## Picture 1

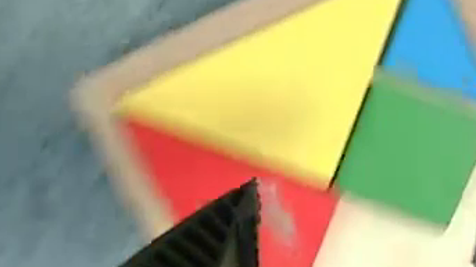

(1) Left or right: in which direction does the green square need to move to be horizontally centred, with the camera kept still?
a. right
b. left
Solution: b.
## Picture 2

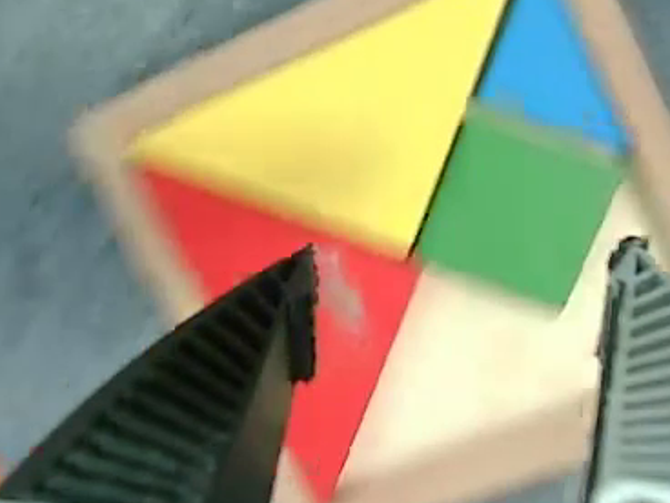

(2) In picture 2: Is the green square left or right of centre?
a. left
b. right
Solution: b.
